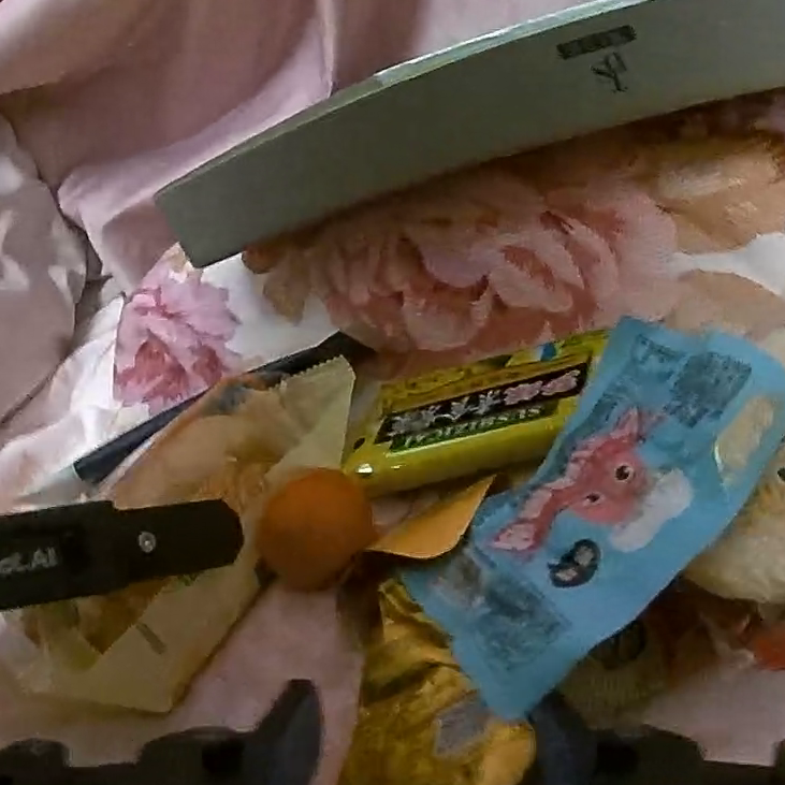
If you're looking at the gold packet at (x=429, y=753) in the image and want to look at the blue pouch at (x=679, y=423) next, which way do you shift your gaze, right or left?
Right.

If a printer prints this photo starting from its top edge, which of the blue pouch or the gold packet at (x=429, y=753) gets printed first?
The blue pouch.

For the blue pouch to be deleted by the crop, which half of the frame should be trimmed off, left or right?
Right.

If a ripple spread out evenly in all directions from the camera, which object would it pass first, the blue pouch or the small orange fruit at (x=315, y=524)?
The blue pouch.

